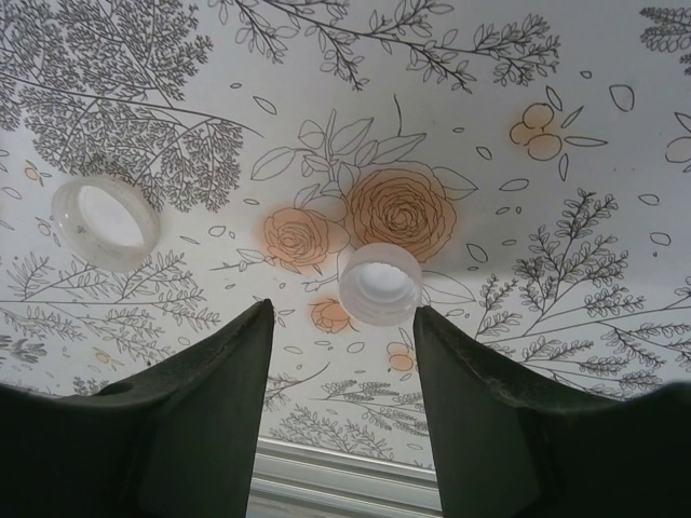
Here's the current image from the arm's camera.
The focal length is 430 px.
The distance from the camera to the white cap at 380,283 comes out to 16 cm.
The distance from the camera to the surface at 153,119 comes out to 15 cm.
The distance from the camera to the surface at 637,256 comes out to 14 cm.
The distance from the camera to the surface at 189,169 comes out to 16 cm.
